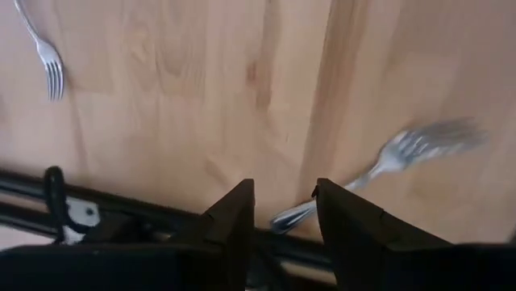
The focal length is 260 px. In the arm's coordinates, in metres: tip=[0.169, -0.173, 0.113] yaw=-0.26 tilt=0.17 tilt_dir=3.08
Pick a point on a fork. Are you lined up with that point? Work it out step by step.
Fork: pixel (447, 137)
Going straight down, the gripper lands at: (296, 116)
Gap right in the picture ≈ 0.118 m
Gap up in the picture ≈ -0.011 m
Picture right, in the arm's axes = (cos(yaw), sin(yaw)) = (cos(-0.26), sin(-0.26)) = (0.966, -0.257)
Picture up, in the arm's axes = (-sin(yaw), cos(yaw)) = (0.257, 0.966)
Move = gap right · picture right + gap up · picture up = 0.118 · (0.966, -0.257) + (-0.011) · (0.257, 0.966) = (0.111, -0.041) m
New position = tip + move = (0.169, -0.173) + (0.111, -0.041) = (0.280, -0.214) m
Distance to move = √(0.111² + (-0.041)²) = 0.118 m
Lined up (within 0.02 m)? 0.118 ≥ 0.02, so no
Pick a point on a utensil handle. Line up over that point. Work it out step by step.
Utensil handle: pixel (293, 217)
Going straight down, the gripper lands at: (296, 116)
Gap right in the picture ≈ 0.000 m
Gap up in the picture ≈ -0.101 m
Picture right, in the arm's axes = (cos(yaw), sin(yaw)) = (cos(-0.26), sin(-0.26)) = (0.966, -0.257)
Picture up, in the arm's axes = (-sin(yaw), cos(yaw)) = (0.257, 0.966)
Move = gap right · picture right + gap up · picture up = 0.000 · (0.966, -0.257) + (-0.101) · (0.257, 0.966) = (-0.026, -0.098) m
New position = tip + move = (0.169, -0.173) + (-0.026, -0.098) = (0.143, -0.271) m
Distance to move = √((-0.026)² + (-0.098)²) = 0.101 m
Lined up before moving (within 0.02 m)? 0.101 ≥ 0.02, so no
